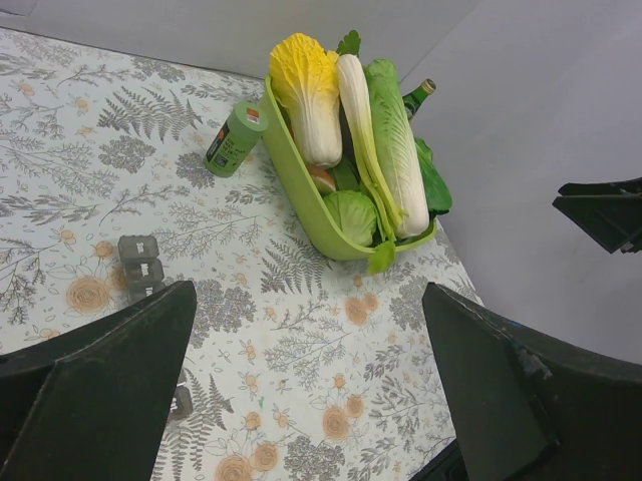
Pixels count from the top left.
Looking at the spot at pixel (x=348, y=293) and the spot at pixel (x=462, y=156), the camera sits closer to the spot at pixel (x=348, y=293).
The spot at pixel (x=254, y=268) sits 54 centimetres from the camera.
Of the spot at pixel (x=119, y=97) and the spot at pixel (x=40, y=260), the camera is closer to the spot at pixel (x=40, y=260).
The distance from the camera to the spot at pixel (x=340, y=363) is 54 centimetres.
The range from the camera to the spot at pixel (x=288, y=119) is 64 centimetres.
